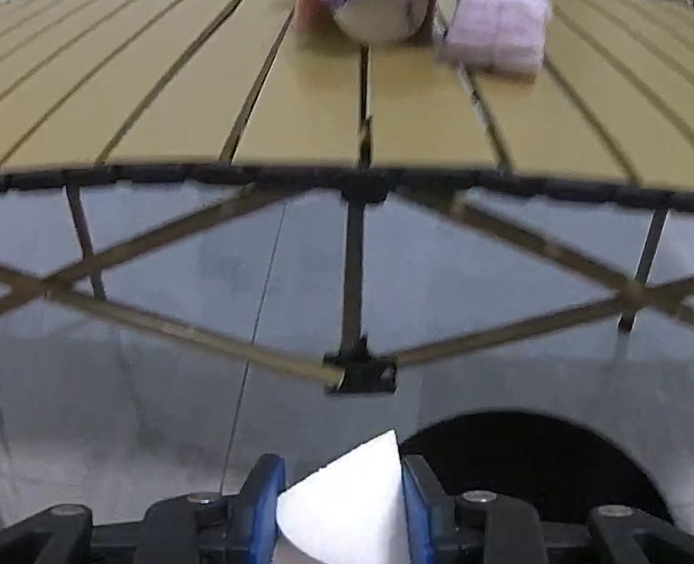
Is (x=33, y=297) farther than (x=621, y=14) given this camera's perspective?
No

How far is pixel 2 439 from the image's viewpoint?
732 millimetres

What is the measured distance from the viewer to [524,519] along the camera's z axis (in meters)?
0.09

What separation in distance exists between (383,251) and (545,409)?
41.5cm

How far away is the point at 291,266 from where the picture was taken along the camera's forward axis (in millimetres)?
1033

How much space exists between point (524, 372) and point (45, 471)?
656mm

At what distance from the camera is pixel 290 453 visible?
2.404 ft

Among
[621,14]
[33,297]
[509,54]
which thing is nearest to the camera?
[509,54]

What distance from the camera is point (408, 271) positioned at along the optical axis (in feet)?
3.38

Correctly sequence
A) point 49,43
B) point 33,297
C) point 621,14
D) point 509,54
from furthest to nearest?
point 621,14, point 49,43, point 33,297, point 509,54

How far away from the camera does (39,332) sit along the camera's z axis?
90.3cm

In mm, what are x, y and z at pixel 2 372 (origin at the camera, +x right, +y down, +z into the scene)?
(-520, 130, 831)

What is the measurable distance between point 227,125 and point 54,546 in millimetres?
238

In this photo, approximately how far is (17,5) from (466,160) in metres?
0.67

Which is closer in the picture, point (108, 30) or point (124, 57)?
point (124, 57)

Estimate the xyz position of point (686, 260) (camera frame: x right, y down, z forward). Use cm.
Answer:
(64.6, -4.9, 106.6)

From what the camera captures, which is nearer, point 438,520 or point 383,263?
point 438,520

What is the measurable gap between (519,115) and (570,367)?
625 mm

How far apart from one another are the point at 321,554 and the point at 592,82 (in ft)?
1.12

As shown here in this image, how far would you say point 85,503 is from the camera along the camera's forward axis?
2.175 feet

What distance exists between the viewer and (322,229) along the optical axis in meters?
1.12

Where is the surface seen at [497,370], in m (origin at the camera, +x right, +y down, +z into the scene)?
(0.208, 0.121, 0.841)

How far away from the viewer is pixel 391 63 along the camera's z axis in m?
0.36
